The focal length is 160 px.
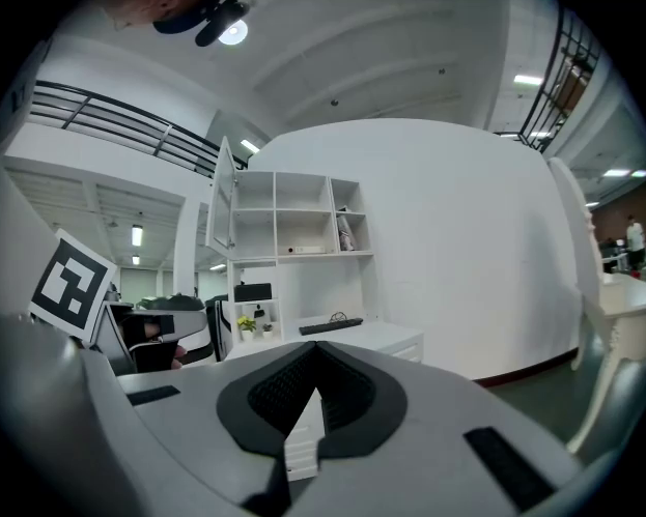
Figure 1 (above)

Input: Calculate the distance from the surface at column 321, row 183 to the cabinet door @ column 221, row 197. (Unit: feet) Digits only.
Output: 2.6
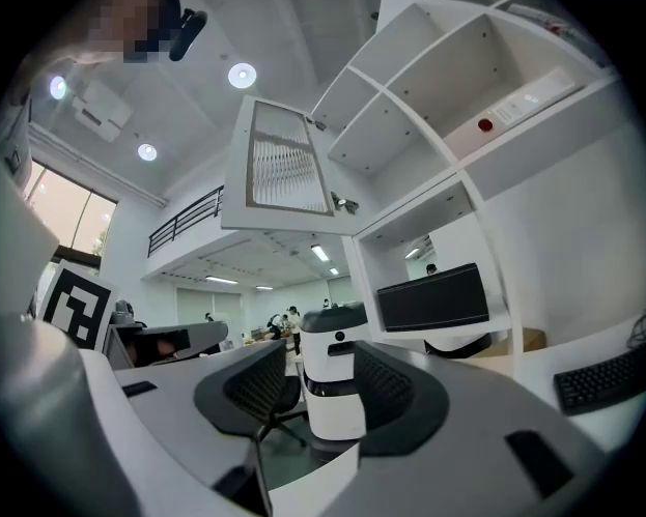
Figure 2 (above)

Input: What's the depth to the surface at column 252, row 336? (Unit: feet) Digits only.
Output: 19.0
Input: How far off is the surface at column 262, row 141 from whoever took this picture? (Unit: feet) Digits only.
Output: 1.2
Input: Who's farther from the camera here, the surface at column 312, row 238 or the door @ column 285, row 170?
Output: surface at column 312, row 238
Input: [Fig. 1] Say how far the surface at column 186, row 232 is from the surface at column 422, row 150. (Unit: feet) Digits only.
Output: 9.2
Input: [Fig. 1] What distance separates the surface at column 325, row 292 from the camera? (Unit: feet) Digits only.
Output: 5.1
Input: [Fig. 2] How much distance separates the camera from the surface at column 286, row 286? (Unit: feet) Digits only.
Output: 20.3
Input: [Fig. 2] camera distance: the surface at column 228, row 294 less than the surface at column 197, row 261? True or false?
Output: False
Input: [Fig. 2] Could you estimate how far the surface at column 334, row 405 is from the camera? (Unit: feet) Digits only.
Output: 2.2
